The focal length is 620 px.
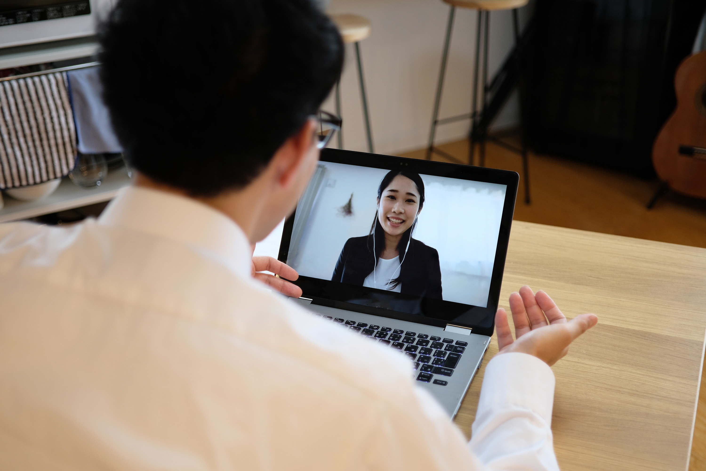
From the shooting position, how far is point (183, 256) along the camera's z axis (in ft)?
1.39

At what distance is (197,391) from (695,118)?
2.64 m

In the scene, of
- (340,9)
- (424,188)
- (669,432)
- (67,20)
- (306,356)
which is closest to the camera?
(306,356)

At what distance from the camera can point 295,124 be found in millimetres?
474

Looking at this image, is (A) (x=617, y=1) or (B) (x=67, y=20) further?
(A) (x=617, y=1)

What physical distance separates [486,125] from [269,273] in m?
2.64

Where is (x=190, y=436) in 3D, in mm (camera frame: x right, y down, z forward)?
(-105, 129, 399)

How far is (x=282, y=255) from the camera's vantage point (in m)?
0.95

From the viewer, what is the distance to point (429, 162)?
909 millimetres

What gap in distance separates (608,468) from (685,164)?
232cm

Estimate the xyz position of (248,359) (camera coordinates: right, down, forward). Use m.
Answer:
(-0.07, 0.08, 0.40)

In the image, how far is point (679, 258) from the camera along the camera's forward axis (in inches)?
39.9

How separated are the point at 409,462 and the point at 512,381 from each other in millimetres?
253

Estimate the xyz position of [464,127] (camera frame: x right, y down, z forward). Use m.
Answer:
(0.64, -0.62, 3.57)

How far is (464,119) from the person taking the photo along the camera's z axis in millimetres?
3512

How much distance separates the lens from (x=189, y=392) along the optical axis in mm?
398

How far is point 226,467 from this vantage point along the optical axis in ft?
1.31

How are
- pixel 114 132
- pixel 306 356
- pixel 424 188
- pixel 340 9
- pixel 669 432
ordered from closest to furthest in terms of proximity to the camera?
pixel 306 356
pixel 114 132
pixel 669 432
pixel 424 188
pixel 340 9

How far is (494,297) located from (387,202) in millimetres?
205

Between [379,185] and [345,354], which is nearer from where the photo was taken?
[345,354]

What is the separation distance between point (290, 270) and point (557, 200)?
2221mm

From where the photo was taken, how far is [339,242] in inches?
36.0

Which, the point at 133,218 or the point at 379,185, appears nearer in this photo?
the point at 133,218
